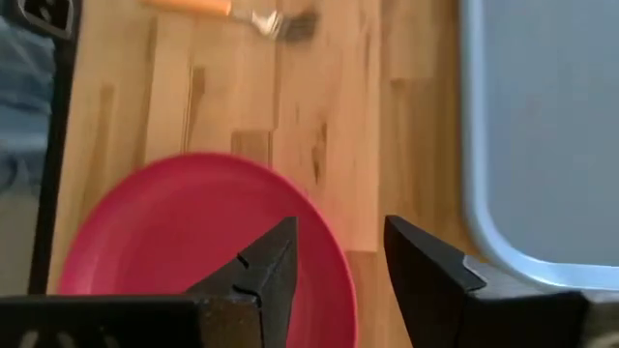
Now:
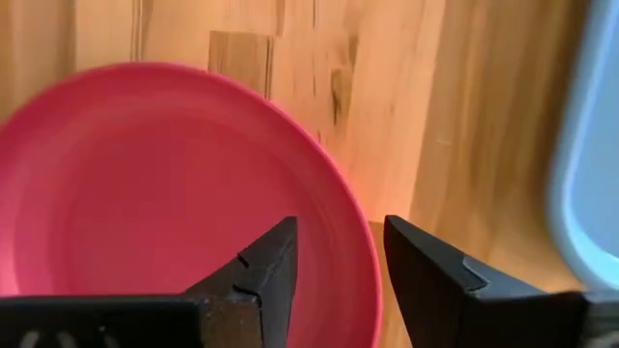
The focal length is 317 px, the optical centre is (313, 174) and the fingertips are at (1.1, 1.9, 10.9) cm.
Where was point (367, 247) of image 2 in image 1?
[344, 273]
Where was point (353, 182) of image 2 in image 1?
[332, 222]
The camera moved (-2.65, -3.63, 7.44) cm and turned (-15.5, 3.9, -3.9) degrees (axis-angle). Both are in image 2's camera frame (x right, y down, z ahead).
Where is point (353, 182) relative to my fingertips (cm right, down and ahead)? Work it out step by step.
In image 1: (332, 222)
Lens distortion: small
Without the rotation = (332, 222) rotated by (15.5, -3.9, 3.9) degrees = (310, 136)
Parallax in y = 136 − 182 = -46 px
Pixels from centre = 136 − 174 = -38 px
Depth = (focal length × move down − pixels from centre × move ahead) ÷ parallax = (317 × (-3.63) − (-38) × 7.44) ÷ (-46) = (-1150.71 − (-282.72)) ÷ (-46) = -867.99 ÷ (-46) = 18.9 cm
Right of the camera = (x − centre x) × depth ÷ focal length = (353 − 313) × 18.9 ÷ 317 = 2.4 cm
Down from the camera = (y − centre y) × depth ÷ focal length = (182 − 174) × 18.9 ÷ 317 = 0.5 cm
Offset = (right, down, depth) − fingertips = (2.4, 0.5, 18.9) − (1.1, 1.9, 10.9) = (1.3, -1.4, 8.0) cm
Is that point where the fingertips would close? no
